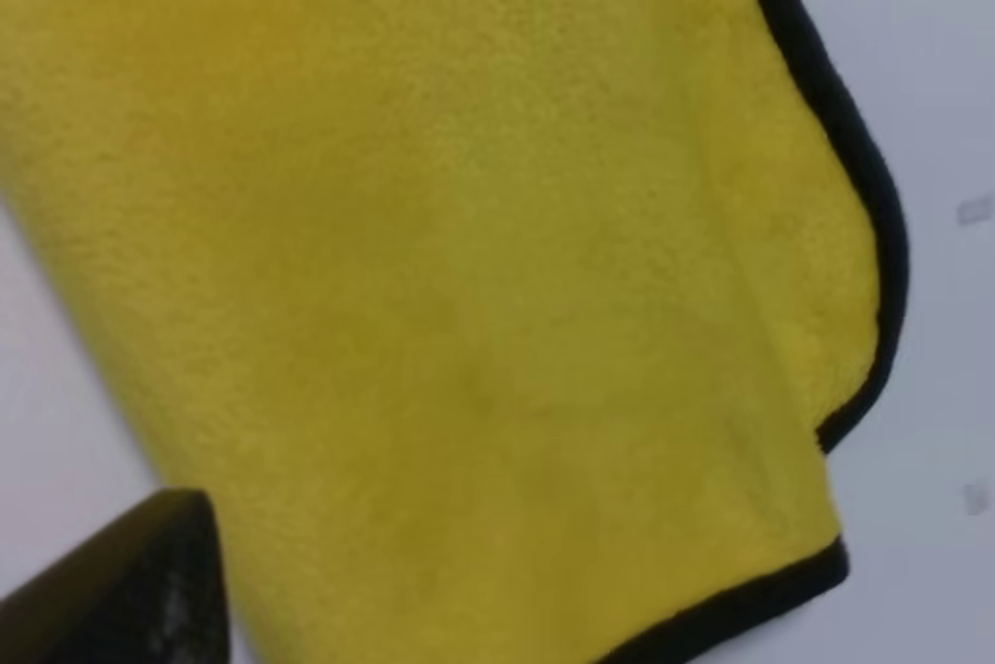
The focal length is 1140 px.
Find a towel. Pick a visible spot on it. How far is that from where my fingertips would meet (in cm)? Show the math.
Where the fingertips would meet: at (651, 574), depth ~ 12.0 cm
Towel: at (439, 233), depth ~ 21.8 cm
Forward = object depth - fingertip depth = 21.8 - 12.0 = 9.8 cm
Right of the fingertips ~ -3.6 cm
Down from the fingertips ~ -3.9 cm
Straight-line distance = sqrt(forward**2 + right**2 + down**2) = sqrt(9.8**2 + (-3.6)**2 + (-3.9)**2) = 11.1 cm
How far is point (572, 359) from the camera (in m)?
0.229
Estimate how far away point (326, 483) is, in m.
0.212
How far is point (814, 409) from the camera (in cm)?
24.7
